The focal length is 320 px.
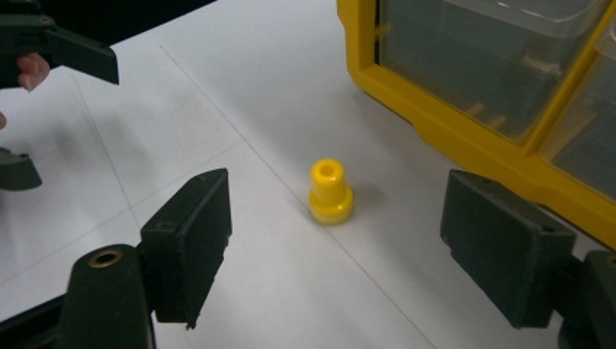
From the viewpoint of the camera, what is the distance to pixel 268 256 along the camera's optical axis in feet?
0.595

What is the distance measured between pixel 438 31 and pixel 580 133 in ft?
0.290

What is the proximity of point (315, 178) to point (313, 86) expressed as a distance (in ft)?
0.425

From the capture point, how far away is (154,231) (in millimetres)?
64

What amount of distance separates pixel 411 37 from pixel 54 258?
266 mm

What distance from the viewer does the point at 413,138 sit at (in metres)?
0.218

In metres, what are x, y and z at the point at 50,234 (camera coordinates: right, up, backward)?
(-0.173, -0.041, -0.210)

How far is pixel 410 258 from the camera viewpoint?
0.169 metres

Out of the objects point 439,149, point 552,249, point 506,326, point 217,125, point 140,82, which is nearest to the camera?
point 552,249

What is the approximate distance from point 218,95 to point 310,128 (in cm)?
9.7

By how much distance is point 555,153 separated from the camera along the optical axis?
0.506ft

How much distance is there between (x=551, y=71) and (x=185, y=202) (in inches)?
6.14

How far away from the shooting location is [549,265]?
66 mm

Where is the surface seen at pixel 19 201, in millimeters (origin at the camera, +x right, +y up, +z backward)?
(-213, -20, -232)

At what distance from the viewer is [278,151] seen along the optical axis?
0.228m

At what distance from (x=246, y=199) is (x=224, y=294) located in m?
0.061

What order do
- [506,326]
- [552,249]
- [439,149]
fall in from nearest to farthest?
[552,249] < [506,326] < [439,149]

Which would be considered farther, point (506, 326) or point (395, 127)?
point (395, 127)

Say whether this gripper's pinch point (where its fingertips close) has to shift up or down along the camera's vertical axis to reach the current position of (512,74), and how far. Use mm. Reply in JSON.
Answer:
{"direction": "up", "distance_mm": 55}

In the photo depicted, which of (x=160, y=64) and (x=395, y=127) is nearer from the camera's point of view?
(x=395, y=127)

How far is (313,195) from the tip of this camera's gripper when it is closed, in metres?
0.069

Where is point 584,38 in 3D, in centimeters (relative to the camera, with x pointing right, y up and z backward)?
(10.3, 5.0, -11.6)

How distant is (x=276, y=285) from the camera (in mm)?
171

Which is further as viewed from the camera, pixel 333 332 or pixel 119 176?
pixel 119 176

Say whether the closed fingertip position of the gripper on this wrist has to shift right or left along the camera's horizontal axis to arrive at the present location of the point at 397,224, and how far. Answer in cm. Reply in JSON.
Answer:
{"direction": "right", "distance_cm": 4.3}

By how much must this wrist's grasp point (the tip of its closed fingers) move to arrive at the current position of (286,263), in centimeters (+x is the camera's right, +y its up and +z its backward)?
(-2.0, -4.4, -6.5)

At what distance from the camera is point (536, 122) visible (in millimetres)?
152
